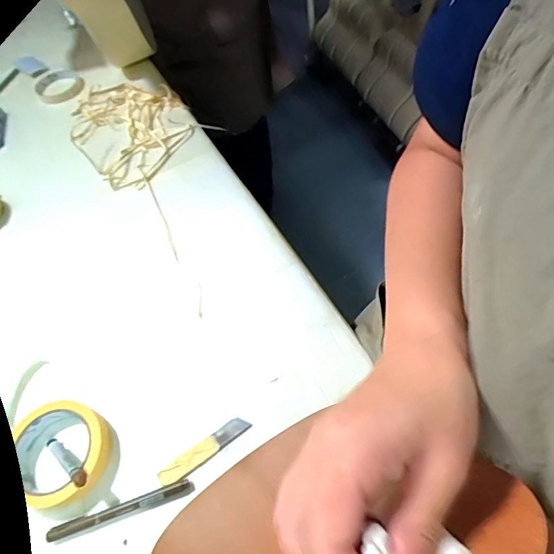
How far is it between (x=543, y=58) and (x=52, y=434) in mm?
511

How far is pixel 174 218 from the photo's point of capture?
590 millimetres

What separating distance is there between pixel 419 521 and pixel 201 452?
1.004ft

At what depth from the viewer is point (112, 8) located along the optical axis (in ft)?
2.374

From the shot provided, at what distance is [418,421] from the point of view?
170 mm

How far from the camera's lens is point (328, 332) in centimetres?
47.9

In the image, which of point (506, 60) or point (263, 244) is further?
point (263, 244)

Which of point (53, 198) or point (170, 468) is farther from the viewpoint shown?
point (53, 198)

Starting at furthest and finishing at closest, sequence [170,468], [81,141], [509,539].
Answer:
[81,141] > [170,468] > [509,539]

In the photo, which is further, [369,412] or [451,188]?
[451,188]

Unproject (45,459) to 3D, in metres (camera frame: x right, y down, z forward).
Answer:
(-0.239, 0.189, 0.429)

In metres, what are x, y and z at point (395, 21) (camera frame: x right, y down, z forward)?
(0.376, -0.810, 1.321)

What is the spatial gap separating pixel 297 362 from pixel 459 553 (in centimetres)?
30.9

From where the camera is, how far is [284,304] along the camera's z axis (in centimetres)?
50.0

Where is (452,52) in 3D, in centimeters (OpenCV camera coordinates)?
(11.2, -14.3, 26.6)

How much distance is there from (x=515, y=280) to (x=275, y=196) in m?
1.369

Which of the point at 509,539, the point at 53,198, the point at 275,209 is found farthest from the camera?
the point at 275,209

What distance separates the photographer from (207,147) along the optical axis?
2.172ft

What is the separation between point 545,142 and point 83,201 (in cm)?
62.2

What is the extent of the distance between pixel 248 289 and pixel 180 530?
0.266 meters

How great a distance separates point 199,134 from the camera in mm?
684

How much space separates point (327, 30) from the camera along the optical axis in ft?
4.687

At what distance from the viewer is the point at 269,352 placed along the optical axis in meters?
0.473
